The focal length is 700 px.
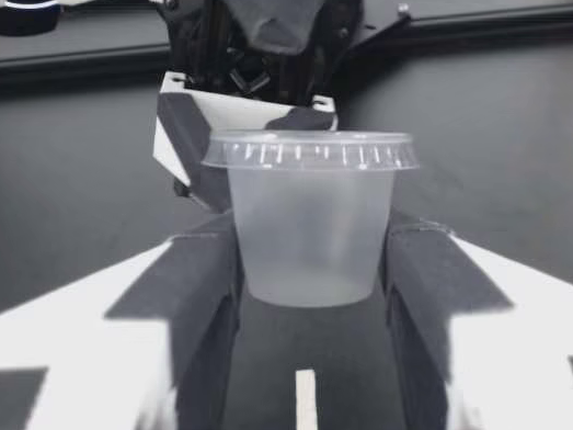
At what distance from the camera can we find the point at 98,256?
0.420 m

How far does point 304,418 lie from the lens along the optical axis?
1.028ft

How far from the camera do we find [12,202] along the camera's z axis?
474 millimetres

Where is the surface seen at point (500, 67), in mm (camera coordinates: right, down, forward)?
(166, -115, 533)

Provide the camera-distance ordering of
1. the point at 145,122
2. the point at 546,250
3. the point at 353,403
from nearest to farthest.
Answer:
the point at 353,403
the point at 546,250
the point at 145,122

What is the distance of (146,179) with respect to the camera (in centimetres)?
47.4

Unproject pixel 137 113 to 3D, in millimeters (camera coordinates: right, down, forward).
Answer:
(-116, -79, 547)

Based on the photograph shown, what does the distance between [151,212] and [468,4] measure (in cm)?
36.5

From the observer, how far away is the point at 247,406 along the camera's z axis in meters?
0.323

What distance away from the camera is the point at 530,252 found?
14.70 inches

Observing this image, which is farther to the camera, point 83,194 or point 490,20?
point 490,20

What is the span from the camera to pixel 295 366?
336 mm

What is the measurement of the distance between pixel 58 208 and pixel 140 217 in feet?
0.196

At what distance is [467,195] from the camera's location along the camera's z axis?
16.43 inches

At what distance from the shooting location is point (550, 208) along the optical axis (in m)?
0.398

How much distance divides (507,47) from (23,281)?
0.401m

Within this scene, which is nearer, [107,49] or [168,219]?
[168,219]

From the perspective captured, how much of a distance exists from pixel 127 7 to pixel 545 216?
0.500m

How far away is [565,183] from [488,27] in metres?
0.210

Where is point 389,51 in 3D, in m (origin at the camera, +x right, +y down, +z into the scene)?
(0.086, -0.137, 0.576)

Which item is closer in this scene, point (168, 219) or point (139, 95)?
point (168, 219)

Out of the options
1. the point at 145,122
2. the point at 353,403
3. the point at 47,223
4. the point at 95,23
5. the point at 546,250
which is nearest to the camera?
the point at 353,403

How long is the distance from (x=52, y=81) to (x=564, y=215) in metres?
0.436
